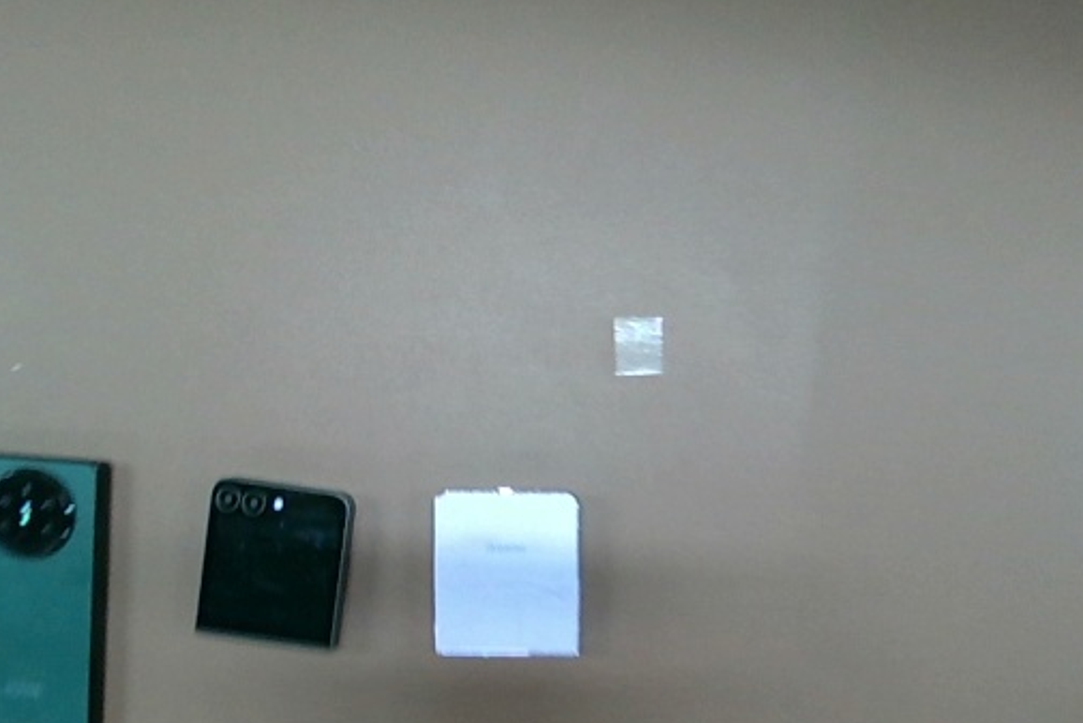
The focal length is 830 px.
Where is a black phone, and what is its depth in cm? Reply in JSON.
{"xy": [277, 543], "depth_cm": 42.6}
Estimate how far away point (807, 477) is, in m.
0.44
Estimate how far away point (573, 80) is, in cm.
42.1
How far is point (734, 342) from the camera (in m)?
0.43
